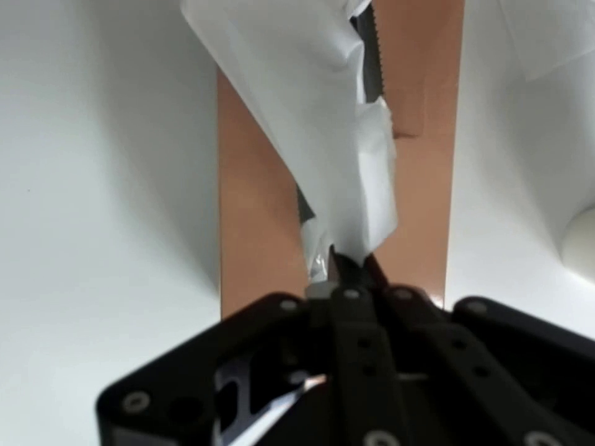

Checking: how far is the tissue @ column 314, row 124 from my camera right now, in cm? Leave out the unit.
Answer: 16.4
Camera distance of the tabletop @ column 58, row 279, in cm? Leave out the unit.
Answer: 34.1
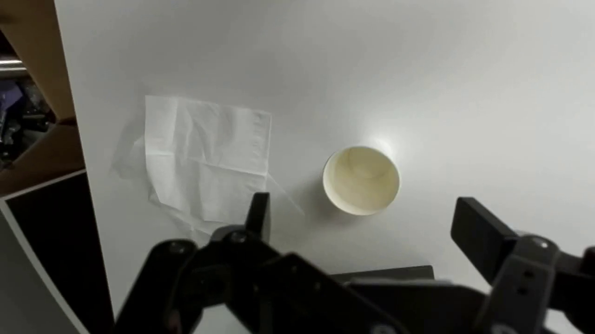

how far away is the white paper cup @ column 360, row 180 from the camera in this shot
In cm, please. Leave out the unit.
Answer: 49.5
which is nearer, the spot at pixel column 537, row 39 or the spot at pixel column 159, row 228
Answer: spot at pixel column 537, row 39
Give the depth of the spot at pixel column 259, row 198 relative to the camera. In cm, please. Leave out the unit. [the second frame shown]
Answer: 14.6
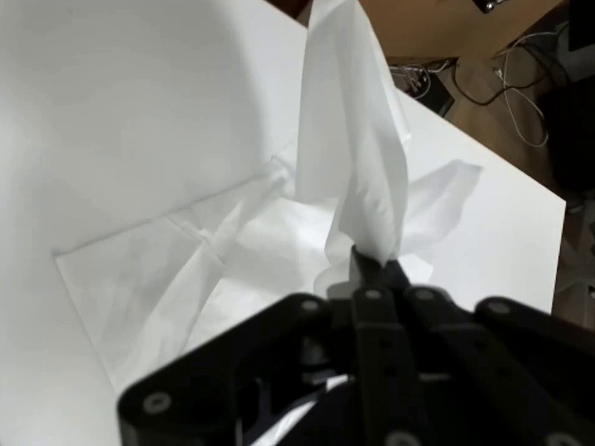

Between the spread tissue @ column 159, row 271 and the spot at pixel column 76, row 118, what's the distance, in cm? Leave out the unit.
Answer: 13.0
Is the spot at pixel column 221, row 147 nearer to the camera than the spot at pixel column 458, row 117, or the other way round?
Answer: spot at pixel column 221, row 147
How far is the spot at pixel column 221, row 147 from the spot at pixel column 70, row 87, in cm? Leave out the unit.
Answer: 12.2
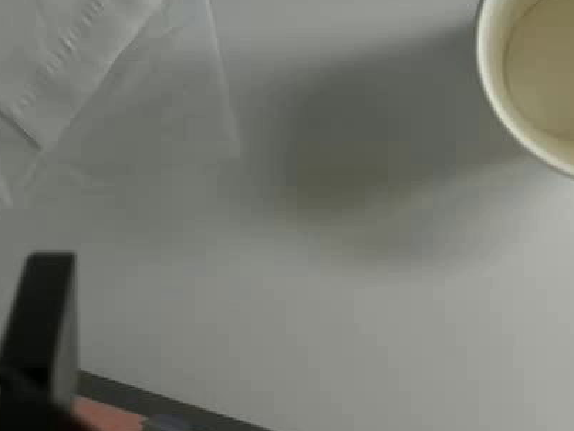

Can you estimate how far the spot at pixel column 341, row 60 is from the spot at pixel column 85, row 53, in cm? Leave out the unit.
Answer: 11.2
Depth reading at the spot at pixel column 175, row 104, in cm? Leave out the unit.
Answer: 45.1
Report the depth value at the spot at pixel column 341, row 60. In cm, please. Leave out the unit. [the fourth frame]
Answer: 44.0
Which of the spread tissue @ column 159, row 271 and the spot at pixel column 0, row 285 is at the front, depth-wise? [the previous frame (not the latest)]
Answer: spot at pixel column 0, row 285
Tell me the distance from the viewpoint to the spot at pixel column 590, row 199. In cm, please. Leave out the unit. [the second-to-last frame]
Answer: 188.9
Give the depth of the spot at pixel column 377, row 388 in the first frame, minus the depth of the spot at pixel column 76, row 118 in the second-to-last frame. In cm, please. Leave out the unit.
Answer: -25.3
